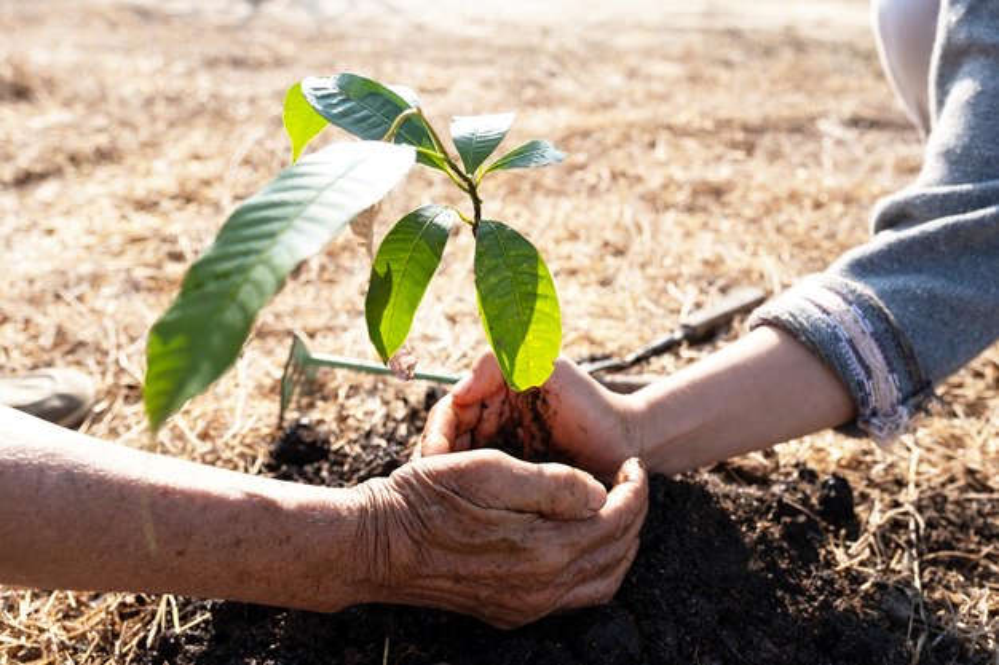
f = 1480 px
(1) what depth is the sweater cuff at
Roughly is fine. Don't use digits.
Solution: ninety-three centimetres
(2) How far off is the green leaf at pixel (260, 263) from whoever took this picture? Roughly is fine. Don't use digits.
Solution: sixty-three centimetres
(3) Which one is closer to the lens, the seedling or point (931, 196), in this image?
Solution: the seedling
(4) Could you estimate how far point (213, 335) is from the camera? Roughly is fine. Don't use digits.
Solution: sixty-two centimetres
